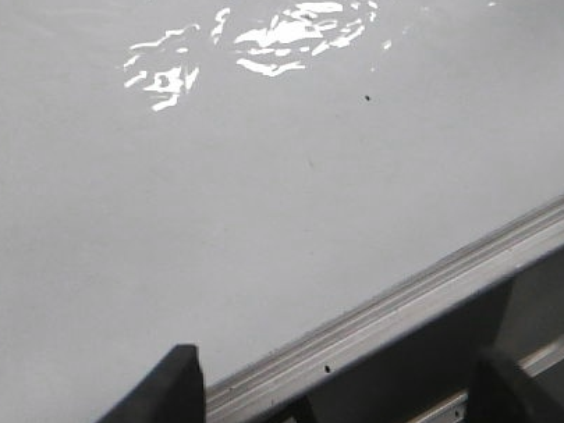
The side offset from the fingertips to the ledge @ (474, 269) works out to 0.06 meters to the right.
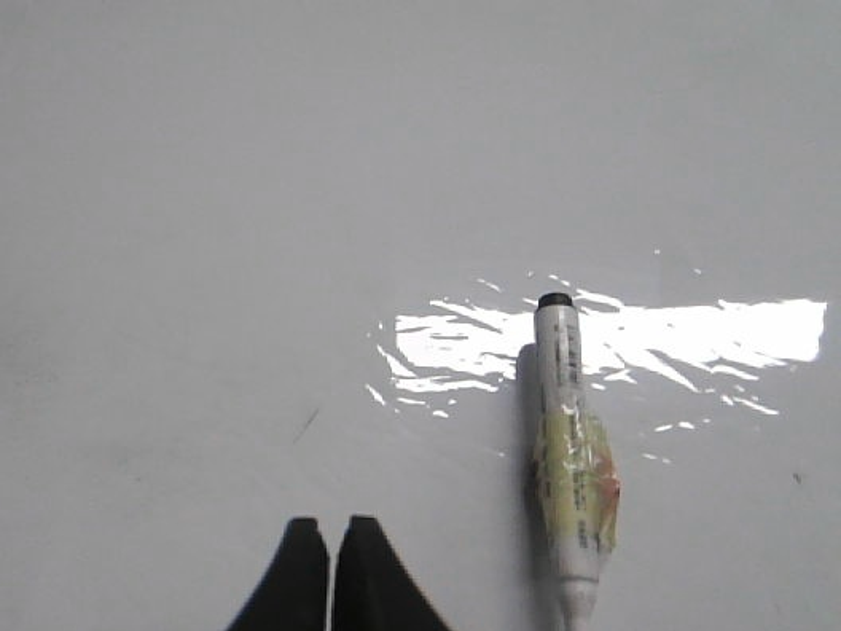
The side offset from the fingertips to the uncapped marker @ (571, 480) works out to 0.08 meters to the right.
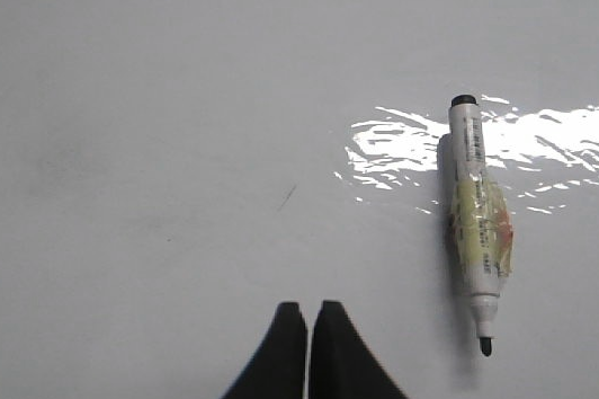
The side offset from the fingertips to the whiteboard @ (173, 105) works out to 0.08 meters to the left.
